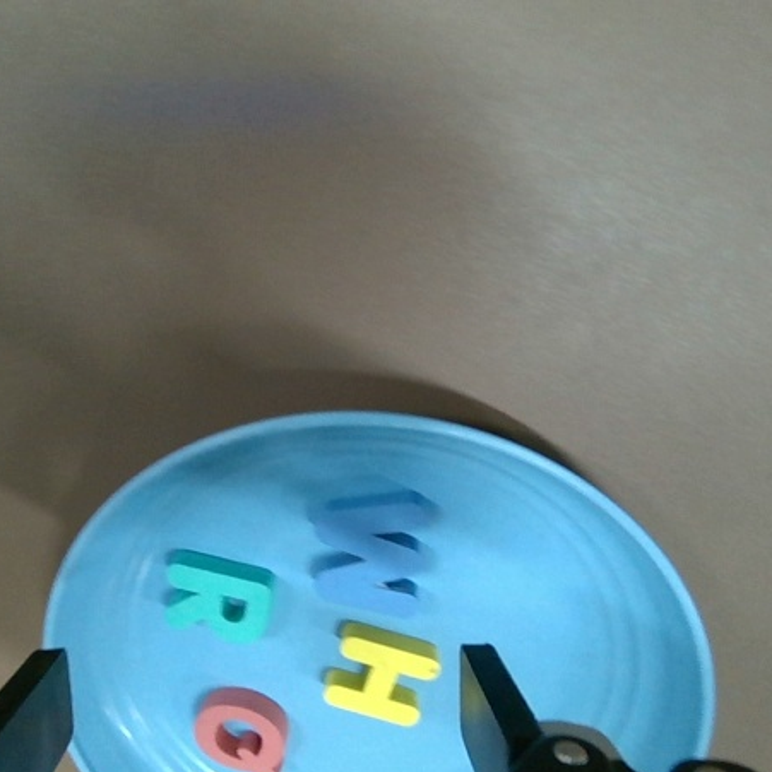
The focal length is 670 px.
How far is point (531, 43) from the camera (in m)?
0.154
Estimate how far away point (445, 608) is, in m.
0.205
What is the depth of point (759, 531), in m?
0.189
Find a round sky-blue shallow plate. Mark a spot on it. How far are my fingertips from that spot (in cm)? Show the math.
Where the fingertips would meet: at (266, 654), depth: about 16.4 cm
Round sky-blue shallow plate: at (581, 582), depth: about 19.2 cm
Ahead = object depth - fingertip depth = 19.2 - 16.4 = 2.8 cm
Right of the fingertips: about 9.0 cm
Down from the fingertips: about -1.0 cm
Straight-line distance = sqrt(ahead^2 + right^2 + down^2) = sqrt(2.8^2 + 9.0^2 + (-1.0)^2) = 9.5 cm
